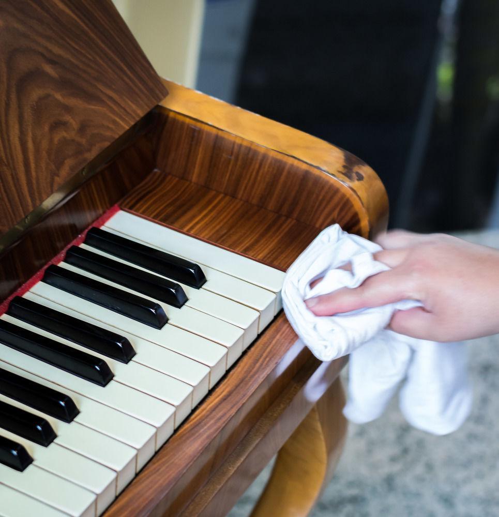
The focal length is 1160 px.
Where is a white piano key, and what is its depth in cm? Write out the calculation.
Pixel: (146, 331)
Edges: (32, 286), (226, 364)
Size in pixels = sqrt((226 - 32)^2 + (364 - 286)^2) = 209 px
True size ≈ 13.8 cm
Distance from the camera = focal length * true size / size in pixels = 1160 * 13.8 / 209 = 76.6 cm
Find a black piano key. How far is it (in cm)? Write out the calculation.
Pixel: (73, 329)
Edges: (10, 304), (134, 354)
Size in pixels = sqrt((134 - 10)^2 + (354 - 304)^2) = 134 px
True size ≈ 8.7 cm
Distance from the camera = focal length * true size / size in pixels = 1160 * 8.7 / 134 = 75.3 cm
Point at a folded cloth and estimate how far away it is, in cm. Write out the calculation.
Pixel: (373, 342)
Edges: (300, 255), (454, 429)
Size in pixels = sqrt((454 - 300)^2 + (429 - 255)^2) = 232 px
True size ≈ 17.1 cm
Distance from the camera = focal length * true size / size in pixels = 1160 * 17.1 / 232 = 85.5 cm
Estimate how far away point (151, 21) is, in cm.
109.0
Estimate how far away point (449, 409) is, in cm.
88.8
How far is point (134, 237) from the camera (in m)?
0.840
